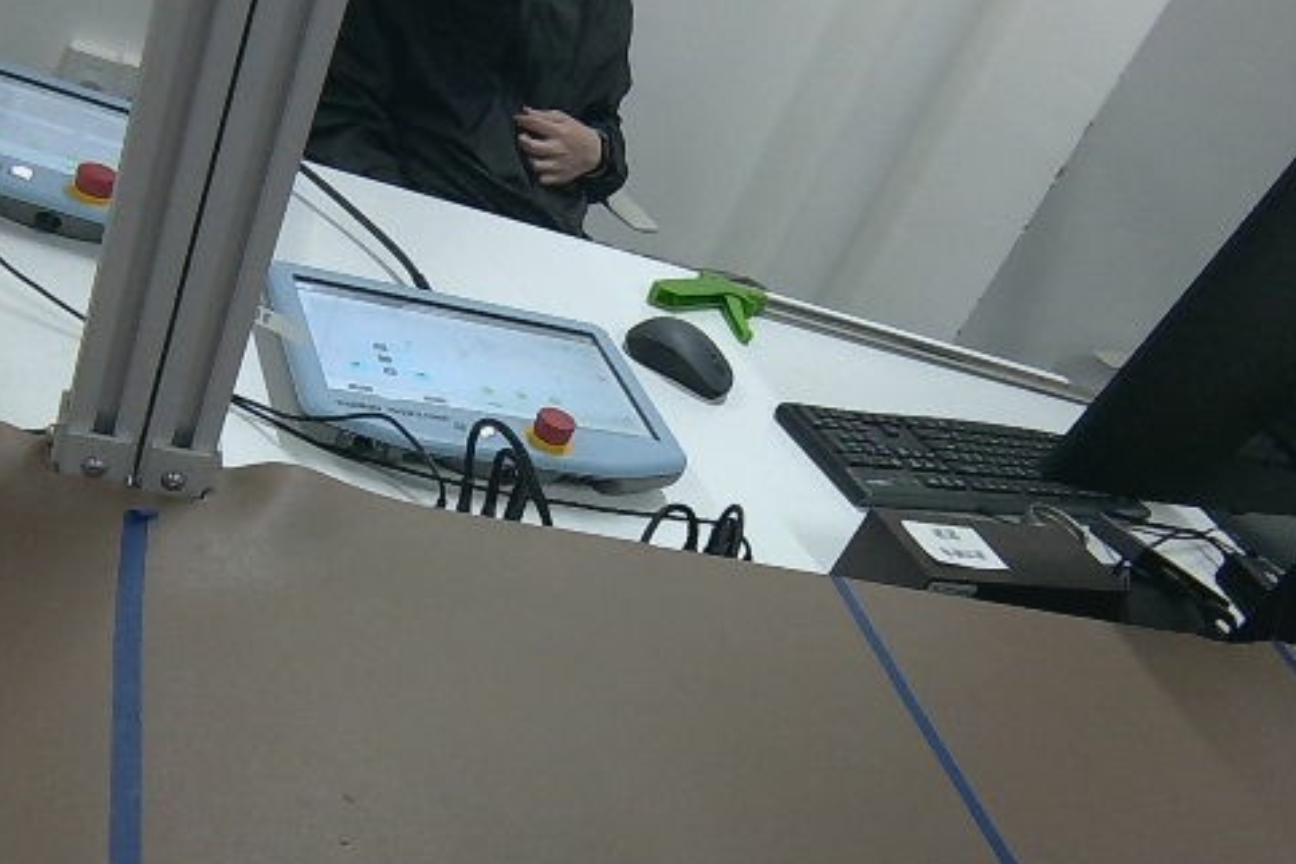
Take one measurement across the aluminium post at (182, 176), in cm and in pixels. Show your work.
True size ≈ 6.1 cm
Edges: (122, 160), (286, 205)
Size in pixels = √((286 - 122)² + (205 - 160)²) = 170 px
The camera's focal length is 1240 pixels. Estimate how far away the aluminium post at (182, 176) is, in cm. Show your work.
Depth = focal length · true size / size in pixels = 1240 · 6.1 / 170 = 44.5 cm
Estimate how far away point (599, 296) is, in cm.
123.2
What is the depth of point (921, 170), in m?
2.396
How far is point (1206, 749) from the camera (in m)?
0.752
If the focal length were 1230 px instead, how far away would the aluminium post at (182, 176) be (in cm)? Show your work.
Depth = focal length · true size / size in pixels = 1230 · 6.1 / 170 = 44.1 cm
